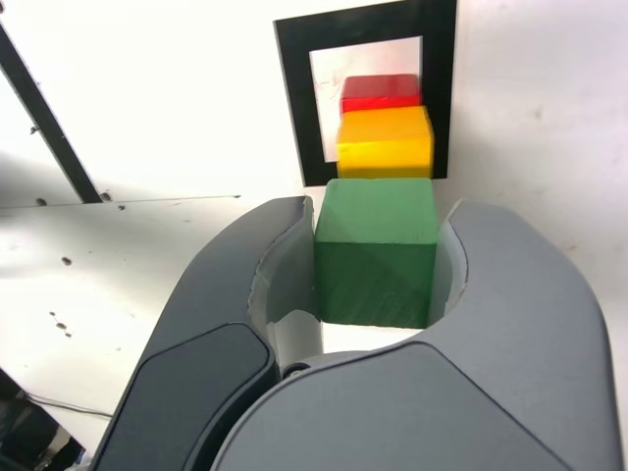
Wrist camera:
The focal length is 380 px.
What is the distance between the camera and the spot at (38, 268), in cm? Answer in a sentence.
Seen from the camera, the spot at (38, 268) lies at a depth of 37.7 cm.
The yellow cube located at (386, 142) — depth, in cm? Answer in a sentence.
The yellow cube located at (386, 142) sits 16.2 cm from the camera.
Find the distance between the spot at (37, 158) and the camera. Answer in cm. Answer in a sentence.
The picture puts the spot at (37, 158) at a depth of 29.5 cm.
